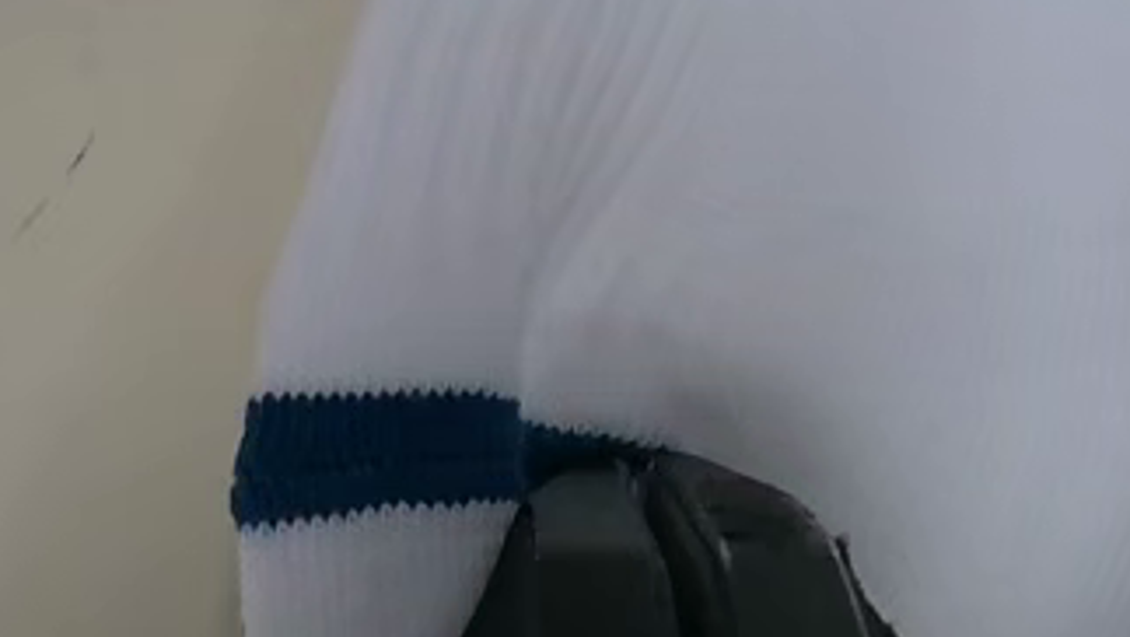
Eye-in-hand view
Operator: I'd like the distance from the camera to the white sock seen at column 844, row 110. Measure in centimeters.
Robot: about 10.3 centimeters
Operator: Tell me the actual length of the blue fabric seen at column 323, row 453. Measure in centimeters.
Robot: about 2.6 centimeters
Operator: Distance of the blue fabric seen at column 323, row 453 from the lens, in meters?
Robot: about 0.085 meters
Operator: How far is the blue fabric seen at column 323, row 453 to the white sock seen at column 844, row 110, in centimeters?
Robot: about 4.8 centimeters
